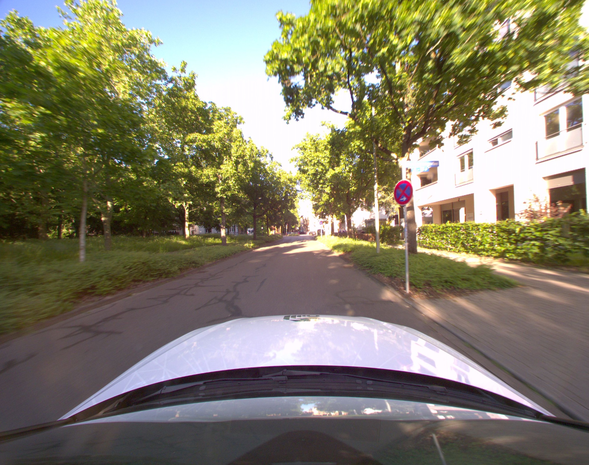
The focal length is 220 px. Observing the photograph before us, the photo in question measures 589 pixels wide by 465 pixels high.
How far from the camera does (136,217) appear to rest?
2359 cm

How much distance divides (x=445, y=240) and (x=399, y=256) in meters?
6.39

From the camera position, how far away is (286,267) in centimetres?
960

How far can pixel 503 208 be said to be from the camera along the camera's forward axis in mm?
15680

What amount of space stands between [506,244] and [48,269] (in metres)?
14.7

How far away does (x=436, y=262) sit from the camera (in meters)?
6.26

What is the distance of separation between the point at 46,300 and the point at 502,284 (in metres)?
9.83

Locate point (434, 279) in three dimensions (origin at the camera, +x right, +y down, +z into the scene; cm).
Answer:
(334, 117, 540)

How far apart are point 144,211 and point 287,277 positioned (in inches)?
918

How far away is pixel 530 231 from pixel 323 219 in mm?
28663

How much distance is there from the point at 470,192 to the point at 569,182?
18.5 feet

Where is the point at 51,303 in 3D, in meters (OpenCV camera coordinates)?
(-4.83, 1.40, 4.31)

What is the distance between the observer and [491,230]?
9.09 metres

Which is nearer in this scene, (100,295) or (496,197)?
(100,295)

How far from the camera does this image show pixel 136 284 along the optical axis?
6772 millimetres

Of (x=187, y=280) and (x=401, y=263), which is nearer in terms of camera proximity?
(x=401, y=263)

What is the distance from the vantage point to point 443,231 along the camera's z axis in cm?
1224

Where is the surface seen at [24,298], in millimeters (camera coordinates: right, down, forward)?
(-5209, 1271, 4183)

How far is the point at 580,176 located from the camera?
9.39m

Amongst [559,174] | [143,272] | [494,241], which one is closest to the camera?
[143,272]

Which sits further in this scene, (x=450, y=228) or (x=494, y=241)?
(x=450, y=228)

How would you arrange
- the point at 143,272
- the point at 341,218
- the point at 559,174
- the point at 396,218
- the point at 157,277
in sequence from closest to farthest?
the point at 143,272 → the point at 157,277 → the point at 559,174 → the point at 396,218 → the point at 341,218

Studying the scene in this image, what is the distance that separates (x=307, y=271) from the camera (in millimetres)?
8421
